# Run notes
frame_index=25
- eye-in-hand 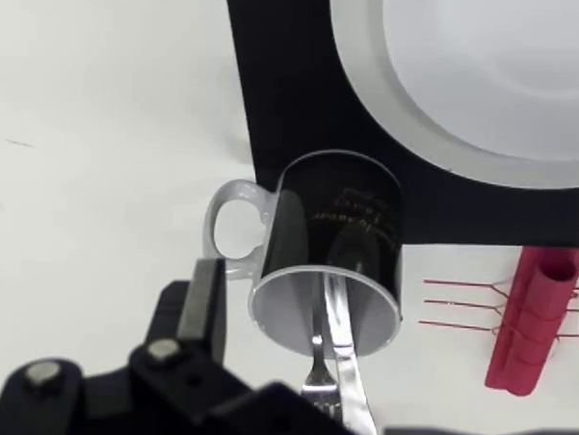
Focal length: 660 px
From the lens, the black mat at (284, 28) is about 14.3 inches away.
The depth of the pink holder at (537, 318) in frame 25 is 19.2 inches.
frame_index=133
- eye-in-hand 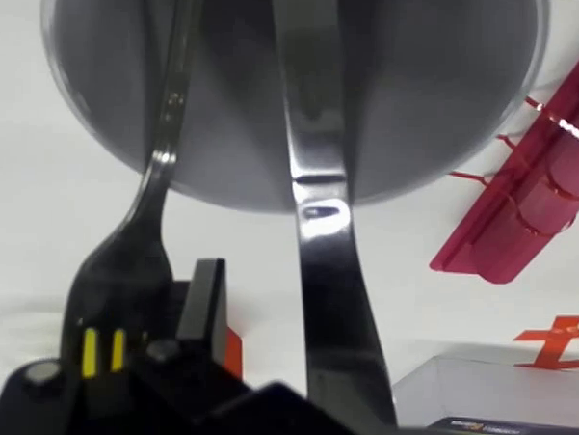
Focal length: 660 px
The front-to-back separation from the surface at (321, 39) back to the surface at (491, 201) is 7.5 inches.
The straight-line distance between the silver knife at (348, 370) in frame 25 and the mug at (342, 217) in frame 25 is 3.8 inches.
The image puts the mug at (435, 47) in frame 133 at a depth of 5.6 inches.
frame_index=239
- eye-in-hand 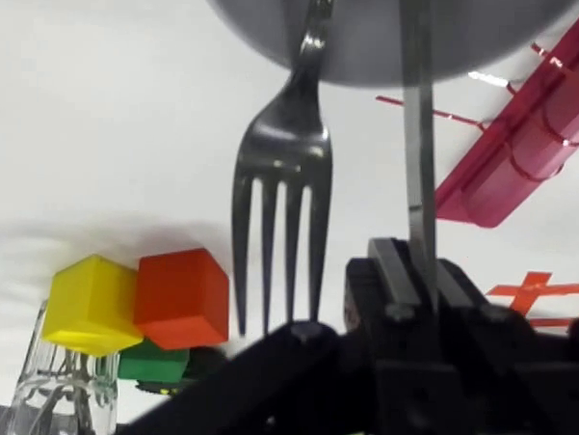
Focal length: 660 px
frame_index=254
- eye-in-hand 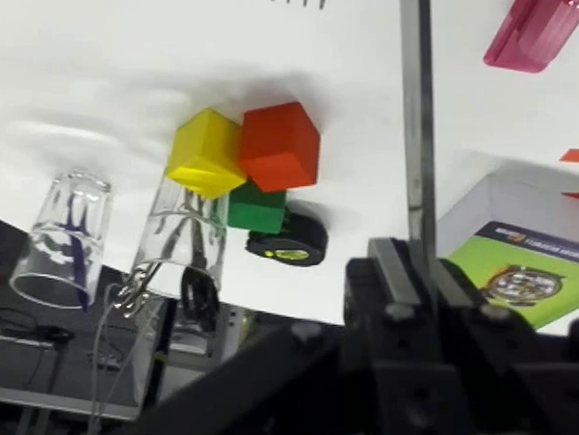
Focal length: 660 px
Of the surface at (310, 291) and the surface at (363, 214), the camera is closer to the surface at (363, 214).
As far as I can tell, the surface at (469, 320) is 5.0 inches from the camera.
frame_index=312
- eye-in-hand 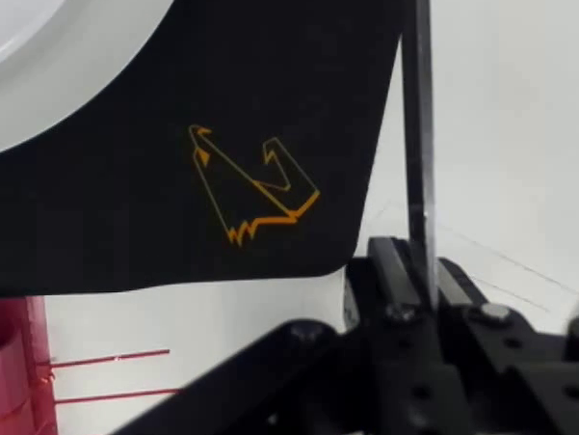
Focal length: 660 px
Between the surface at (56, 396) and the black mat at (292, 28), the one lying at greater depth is the surface at (56, 396).
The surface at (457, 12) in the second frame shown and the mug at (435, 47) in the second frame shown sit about 0.4 inches from each other.
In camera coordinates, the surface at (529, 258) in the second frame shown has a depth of 13.1 inches.
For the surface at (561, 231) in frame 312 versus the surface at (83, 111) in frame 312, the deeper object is the surface at (561, 231) in frame 312.
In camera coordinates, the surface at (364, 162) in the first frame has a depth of 16.4 inches.
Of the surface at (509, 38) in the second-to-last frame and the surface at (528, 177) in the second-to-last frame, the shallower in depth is the surface at (509, 38) in the second-to-last frame.
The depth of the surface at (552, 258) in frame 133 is 15.4 inches.
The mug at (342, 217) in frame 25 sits 14.9 inches from the camera.
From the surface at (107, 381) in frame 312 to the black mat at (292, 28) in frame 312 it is 8.1 inches.
